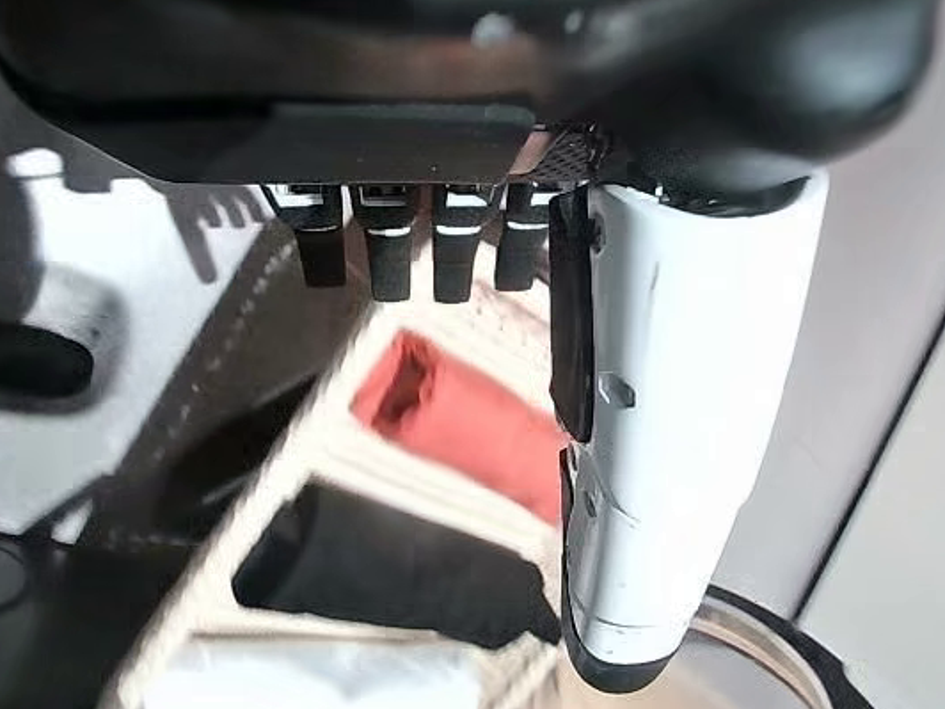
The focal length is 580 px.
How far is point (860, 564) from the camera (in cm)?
146.8
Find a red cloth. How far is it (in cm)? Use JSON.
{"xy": [423, 398], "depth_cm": 32.9}
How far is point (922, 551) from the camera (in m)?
1.384
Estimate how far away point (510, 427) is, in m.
0.378
